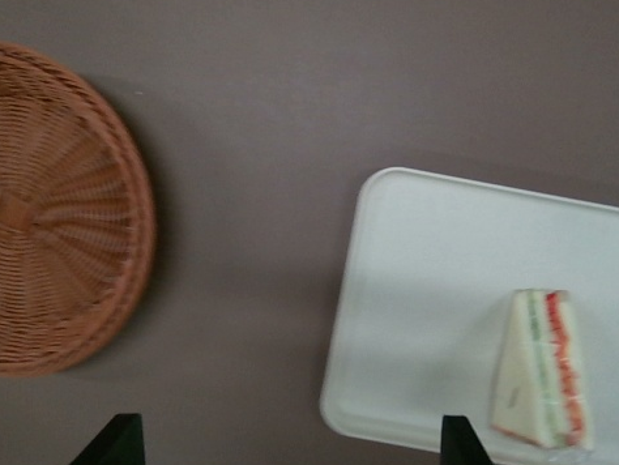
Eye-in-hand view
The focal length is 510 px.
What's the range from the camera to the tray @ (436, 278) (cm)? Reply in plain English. The distance between the lens and the tray @ (436, 278) is 47.3 cm.
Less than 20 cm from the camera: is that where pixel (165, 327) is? No
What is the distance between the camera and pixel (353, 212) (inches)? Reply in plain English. From where the picture was taken, pixel (353, 212) is about 18.7 in away.
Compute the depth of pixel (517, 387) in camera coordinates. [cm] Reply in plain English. The distance between the lens and pixel (517, 387) is 44.0 cm.
